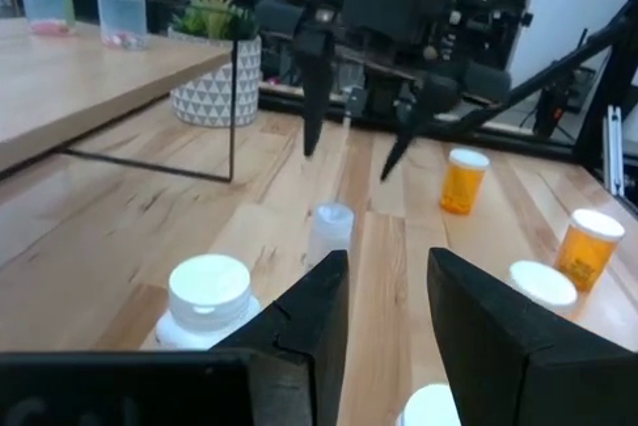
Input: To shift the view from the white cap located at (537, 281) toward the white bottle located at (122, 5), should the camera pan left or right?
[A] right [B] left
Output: [B]
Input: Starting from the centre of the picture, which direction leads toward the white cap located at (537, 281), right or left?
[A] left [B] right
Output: [B]
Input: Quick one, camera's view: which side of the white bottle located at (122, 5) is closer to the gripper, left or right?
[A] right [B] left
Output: [A]
